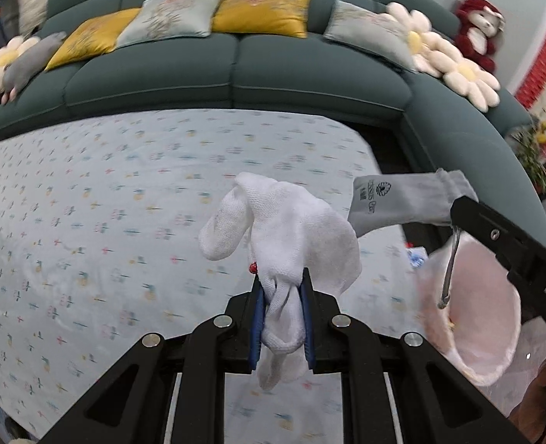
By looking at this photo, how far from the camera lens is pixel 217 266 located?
25.3cm

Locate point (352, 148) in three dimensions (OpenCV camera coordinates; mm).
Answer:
(139, -128, 385)

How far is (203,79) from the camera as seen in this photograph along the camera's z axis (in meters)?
0.655

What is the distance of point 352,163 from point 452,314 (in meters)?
0.406

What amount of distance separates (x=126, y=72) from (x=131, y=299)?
782 millimetres

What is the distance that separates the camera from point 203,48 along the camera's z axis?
0.647m

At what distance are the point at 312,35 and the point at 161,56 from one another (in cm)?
62.6

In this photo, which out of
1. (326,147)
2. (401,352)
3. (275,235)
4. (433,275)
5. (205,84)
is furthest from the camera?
(205,84)

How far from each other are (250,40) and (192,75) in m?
0.298

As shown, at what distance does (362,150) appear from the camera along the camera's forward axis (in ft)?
1.269

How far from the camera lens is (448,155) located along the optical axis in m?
0.582

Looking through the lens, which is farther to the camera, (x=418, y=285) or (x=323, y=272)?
(x=418, y=285)

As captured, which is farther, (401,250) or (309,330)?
(401,250)

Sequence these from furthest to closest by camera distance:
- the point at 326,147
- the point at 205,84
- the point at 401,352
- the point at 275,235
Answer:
the point at 205,84, the point at 326,147, the point at 275,235, the point at 401,352

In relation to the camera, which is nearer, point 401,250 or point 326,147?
point 401,250

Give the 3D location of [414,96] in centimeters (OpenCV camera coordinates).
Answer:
(56.9, -50.6, 74.1)

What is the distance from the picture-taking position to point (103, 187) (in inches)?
11.07

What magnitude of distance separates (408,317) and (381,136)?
44.65 inches

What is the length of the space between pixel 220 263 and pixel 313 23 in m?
1.190

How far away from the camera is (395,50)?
0.712m

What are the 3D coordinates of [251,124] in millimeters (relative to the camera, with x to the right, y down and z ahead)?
(-37, -166, 382)

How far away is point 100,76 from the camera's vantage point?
22.33 inches

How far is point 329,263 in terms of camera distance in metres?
0.124
